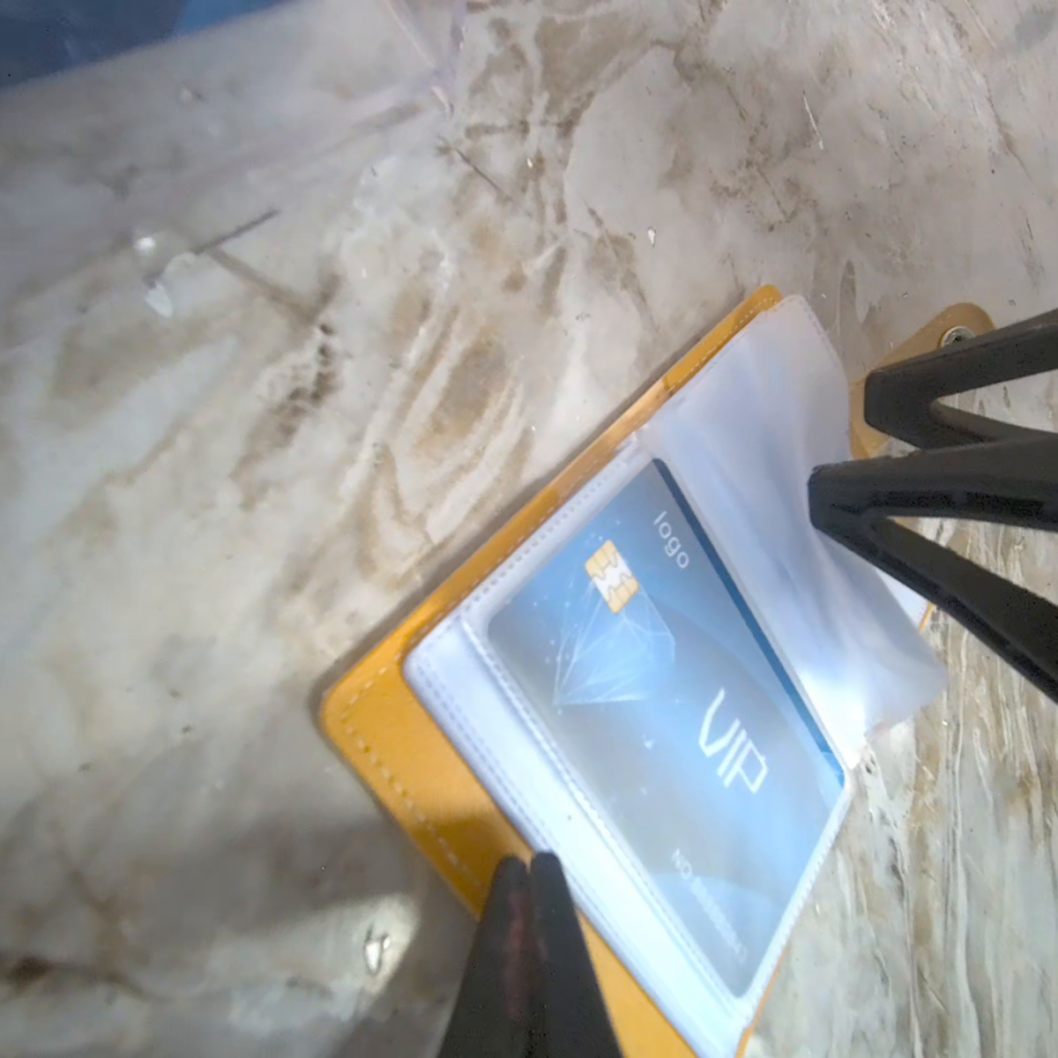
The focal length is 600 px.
Seen from the camera, the blue credit card lies at a depth of 11.2 centimeters.
The longest visible dimension of the blue credit card is 8.5 centimeters.
